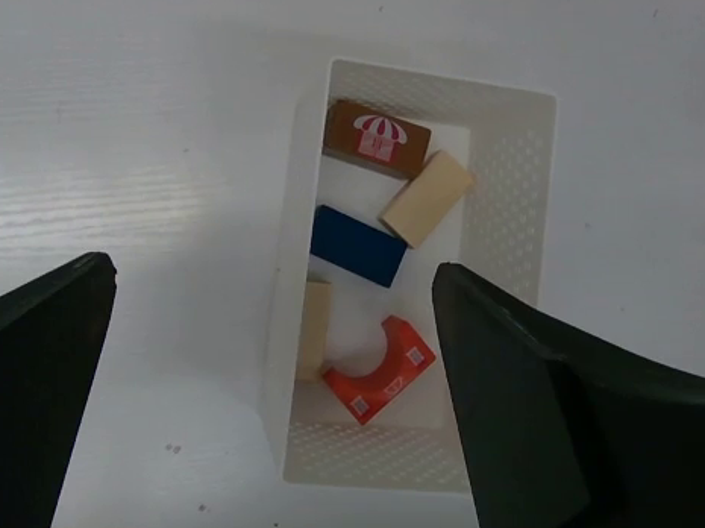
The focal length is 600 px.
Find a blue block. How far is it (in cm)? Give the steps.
Pixel: (346, 243)
Opposite edges: (344, 267), (364, 224)
Span in pixels = √((364 − 344)² + (267 − 224)²) = 47 px
Physical span ≈ 2.9 cm
Distance from the camera = focal length × physical span ÷ span in pixels = 600 × 2.9 ÷ 47 = 37.0 cm
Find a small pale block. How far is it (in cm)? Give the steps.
Pixel: (426, 199)
Opposite edges: (396, 234), (459, 162)
Span in pixels = √((459 − 396)² + (234 − 162)²) = 96 px
Physical span ≈ 6.1 cm
Distance from the camera = focal length × physical span ÷ span in pixels = 600 × 6.1 ÷ 96 = 38.1 cm
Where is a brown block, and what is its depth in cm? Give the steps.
Pixel: (366, 137)
Opposite edges: (367, 166), (384, 114)
Span in pixels = √((384 − 367)² + (166 − 114)²) = 55 px
Physical span ≈ 3.2 cm
Distance from the camera = focal length × physical span ÷ span in pixels = 600 × 3.2 ÷ 55 = 34.9 cm
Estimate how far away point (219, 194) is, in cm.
36.8
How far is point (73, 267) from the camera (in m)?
0.134
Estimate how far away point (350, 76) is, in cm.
33.3
